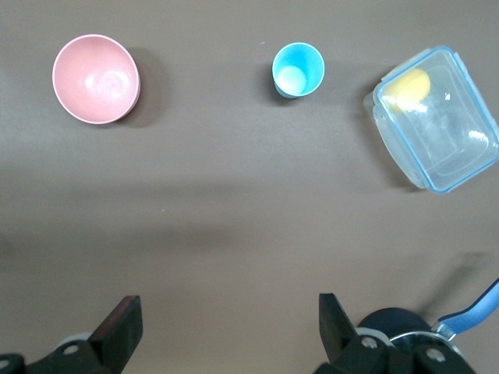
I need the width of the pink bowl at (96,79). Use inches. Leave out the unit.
5.3

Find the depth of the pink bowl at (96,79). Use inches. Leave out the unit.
19.7

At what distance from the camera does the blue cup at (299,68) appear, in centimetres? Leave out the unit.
50.9

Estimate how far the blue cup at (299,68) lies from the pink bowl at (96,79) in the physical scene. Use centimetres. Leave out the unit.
34.1

